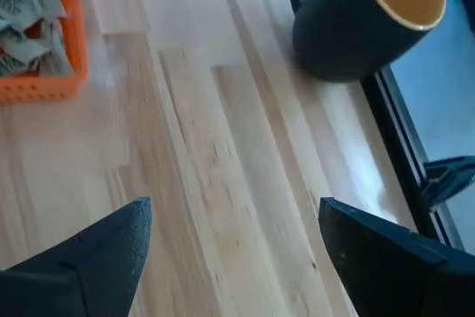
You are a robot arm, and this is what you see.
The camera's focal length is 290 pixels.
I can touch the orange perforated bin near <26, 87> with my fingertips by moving 13 centimeters to the left, 4 centimeters up and 9 centimeters forward.
